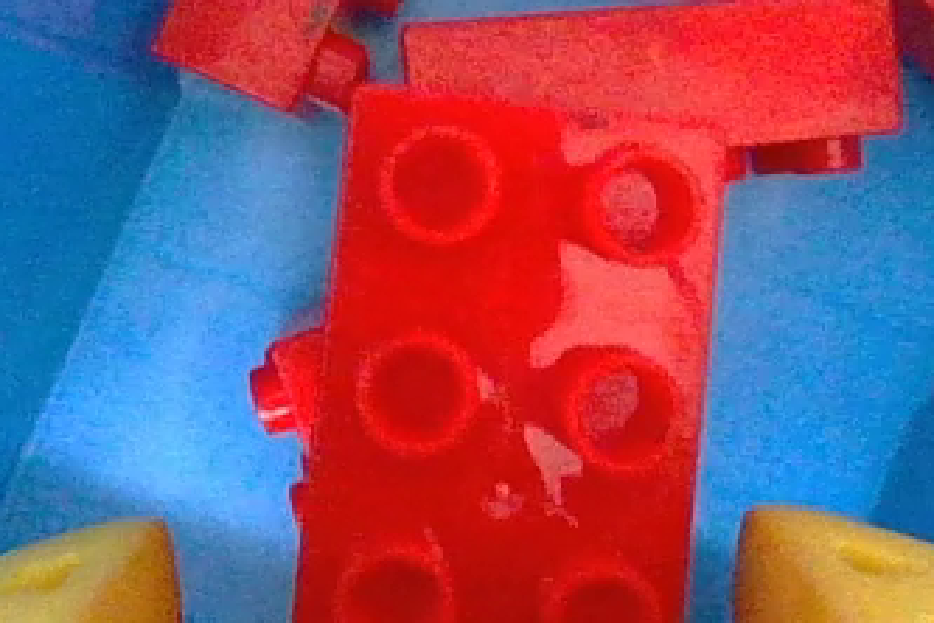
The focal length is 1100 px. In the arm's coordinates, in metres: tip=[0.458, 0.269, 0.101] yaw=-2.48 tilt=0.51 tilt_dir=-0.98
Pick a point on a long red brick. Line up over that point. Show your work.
Long red brick: at (514, 433)
Where the gripper would land: (459, 567)
Gap right in the picture ≈ 0.004 m
Gap up in the picture ≈ 0.013 m
Picture right, in the arm's axes = (cos(yaw), sin(yaw)) = (cos(-2.48), sin(-2.48)) = (-0.789, -0.614)
Picture up, in the arm's axes = (-sin(yaw), cos(yaw)) = (0.614, -0.789)
Move = gap right × picture right + gap up × picture up = 0.004 × (-0.789, -0.614) + 0.013 × (0.614, -0.789) = (0.005, -0.013) m
New position = tip + move = (0.458, 0.269) + (0.005, -0.013) = (0.463, 0.256) m
Distance to move = √(0.005² + (-0.013)²) = 0.014 m
Lined up to begin with (within 0.02 m)? 0.014 < 0.02, so yes
